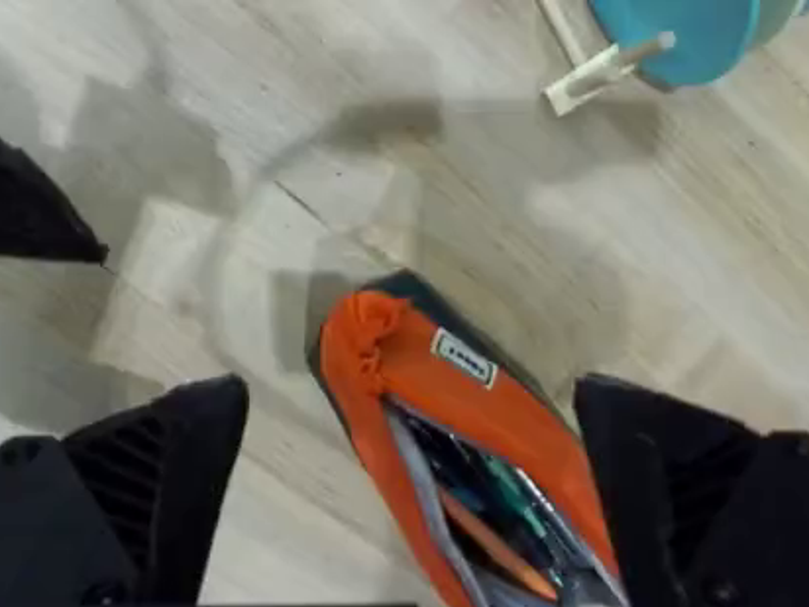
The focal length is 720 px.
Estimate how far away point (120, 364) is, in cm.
39.3
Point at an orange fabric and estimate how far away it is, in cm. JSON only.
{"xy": [379, 362], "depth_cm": 32.1}
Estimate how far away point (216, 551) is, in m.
0.426
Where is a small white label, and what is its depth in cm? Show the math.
Location: (448, 346)
Opposite edges: (435, 339), (495, 376)
Apparent size = √((495 - 435)² + (376 - 339)²) = 70 px
True size ≈ 3.7 cm
Distance = focal length × true size / apparent size = 720 × 3.7 / 70 = 38.1 cm
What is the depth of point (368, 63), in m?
0.366
